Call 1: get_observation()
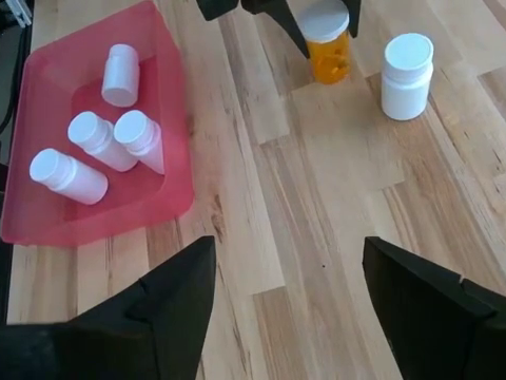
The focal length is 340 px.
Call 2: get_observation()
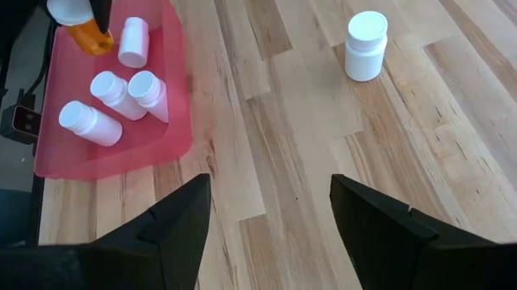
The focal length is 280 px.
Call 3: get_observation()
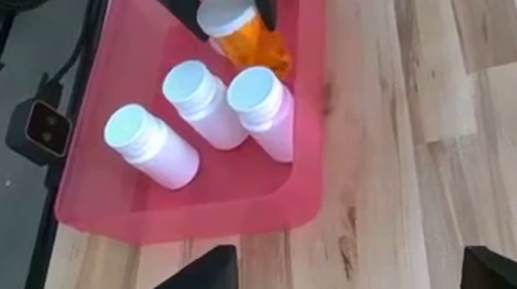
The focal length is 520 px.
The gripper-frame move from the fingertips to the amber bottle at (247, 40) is 5.2cm to the left, 1.8cm up and 26.0cm forward.
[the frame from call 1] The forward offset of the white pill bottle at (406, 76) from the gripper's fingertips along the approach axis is 18.4cm.
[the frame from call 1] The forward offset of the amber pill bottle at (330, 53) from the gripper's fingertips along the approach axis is 24.1cm.
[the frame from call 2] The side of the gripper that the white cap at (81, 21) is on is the left.
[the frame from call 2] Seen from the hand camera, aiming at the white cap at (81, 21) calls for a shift up.
